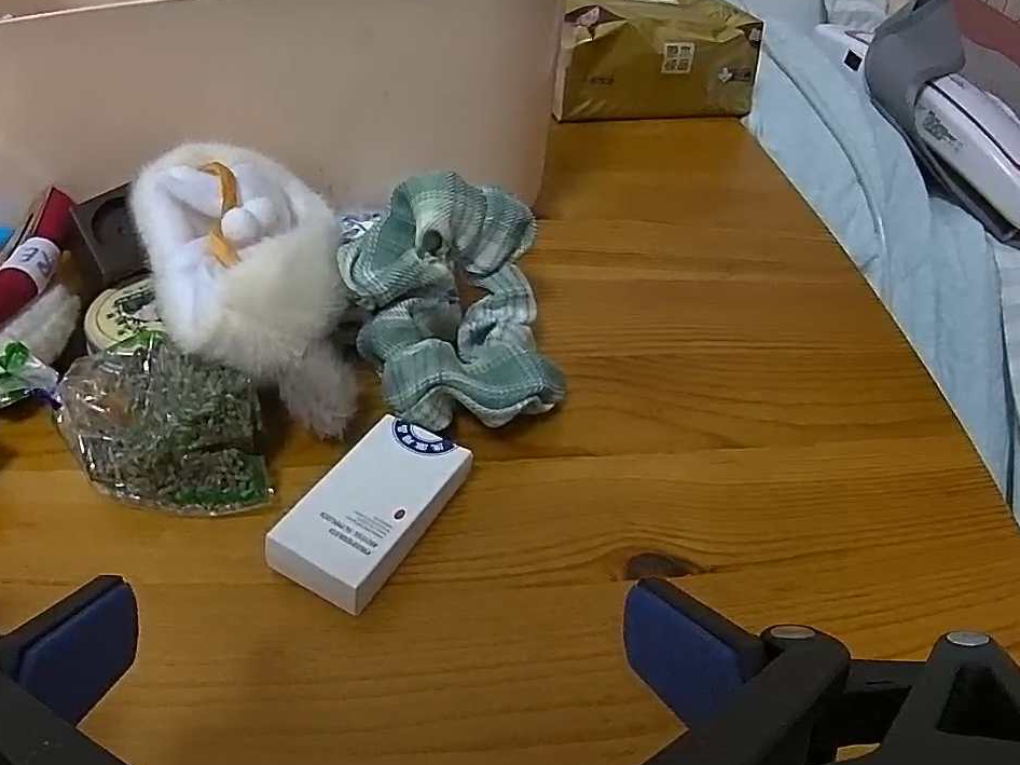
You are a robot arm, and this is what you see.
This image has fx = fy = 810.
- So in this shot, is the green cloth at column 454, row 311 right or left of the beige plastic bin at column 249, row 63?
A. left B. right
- B
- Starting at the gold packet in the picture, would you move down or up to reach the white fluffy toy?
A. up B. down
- B
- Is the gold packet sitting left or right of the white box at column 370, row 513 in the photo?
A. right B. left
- A
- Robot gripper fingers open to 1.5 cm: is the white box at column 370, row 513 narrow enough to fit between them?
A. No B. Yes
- A
